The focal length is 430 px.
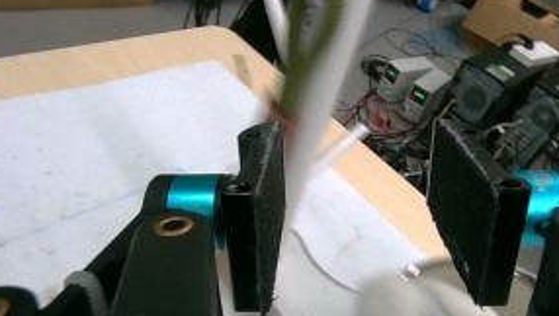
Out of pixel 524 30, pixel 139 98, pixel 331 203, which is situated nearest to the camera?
pixel 331 203

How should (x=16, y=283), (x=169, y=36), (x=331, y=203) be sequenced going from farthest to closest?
(x=169, y=36), (x=331, y=203), (x=16, y=283)

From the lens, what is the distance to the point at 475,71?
4.295ft

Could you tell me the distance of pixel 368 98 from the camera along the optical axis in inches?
67.34

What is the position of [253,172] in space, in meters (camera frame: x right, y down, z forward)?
(-0.005, 0.003, 0.087)

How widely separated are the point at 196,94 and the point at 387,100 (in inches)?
54.30

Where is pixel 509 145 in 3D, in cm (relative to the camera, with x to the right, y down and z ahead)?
(82.8, -4.7, 145.6)

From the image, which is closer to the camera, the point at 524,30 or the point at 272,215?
the point at 272,215

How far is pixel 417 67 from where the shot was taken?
1688mm

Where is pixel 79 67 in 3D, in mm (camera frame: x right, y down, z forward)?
(-193, -88, 439)

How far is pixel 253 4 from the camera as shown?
1.354 metres

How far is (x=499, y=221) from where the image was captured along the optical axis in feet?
0.250

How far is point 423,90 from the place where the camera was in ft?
5.127

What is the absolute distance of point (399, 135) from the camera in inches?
60.83

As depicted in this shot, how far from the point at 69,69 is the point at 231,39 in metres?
0.197

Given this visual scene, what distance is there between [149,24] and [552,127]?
1.615 metres

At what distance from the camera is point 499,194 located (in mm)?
75

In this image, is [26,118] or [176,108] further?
[176,108]

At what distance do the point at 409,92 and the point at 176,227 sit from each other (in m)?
1.642

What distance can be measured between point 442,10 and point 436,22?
0.226 meters

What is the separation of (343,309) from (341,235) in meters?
0.069

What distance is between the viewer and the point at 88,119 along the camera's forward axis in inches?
14.41

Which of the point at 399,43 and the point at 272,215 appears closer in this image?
the point at 272,215
